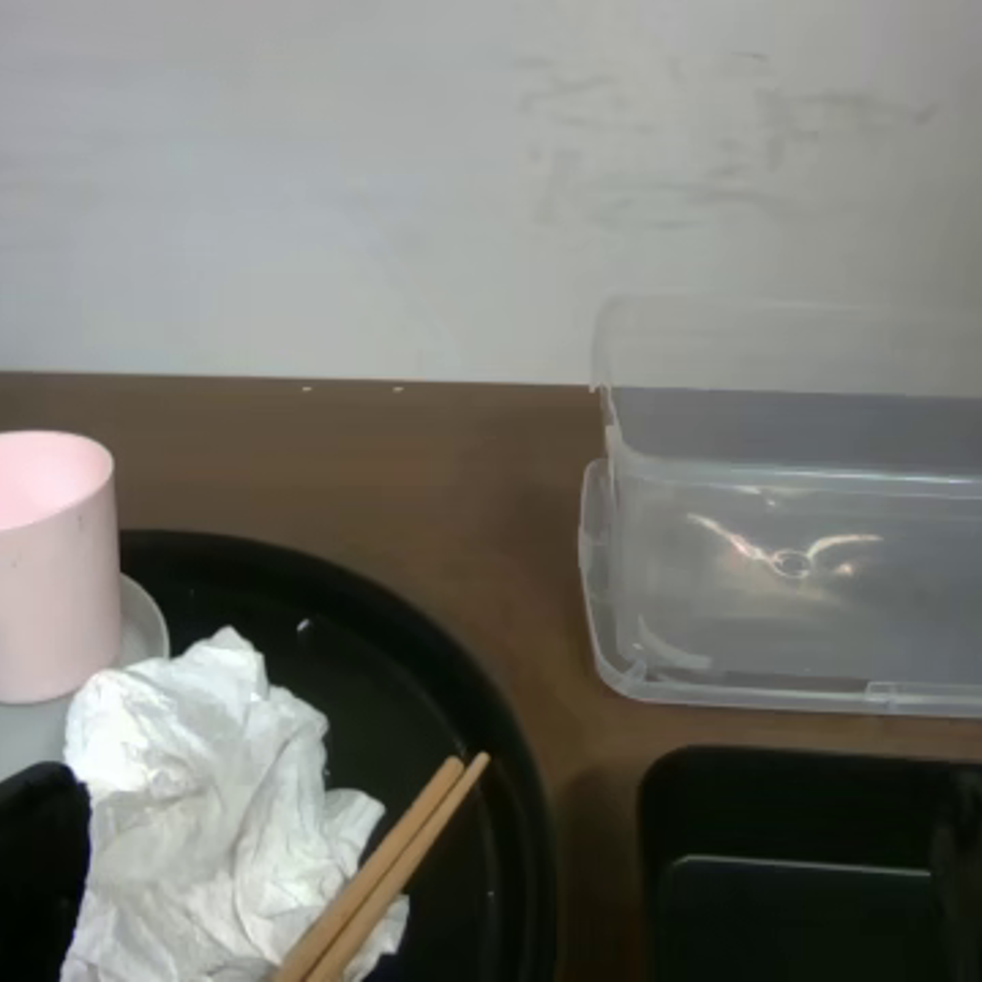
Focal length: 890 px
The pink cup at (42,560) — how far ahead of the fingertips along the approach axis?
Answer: It's 187 mm.
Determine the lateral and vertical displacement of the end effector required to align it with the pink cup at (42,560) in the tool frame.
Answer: It's 157 mm left and 75 mm down in the gripper's frame.
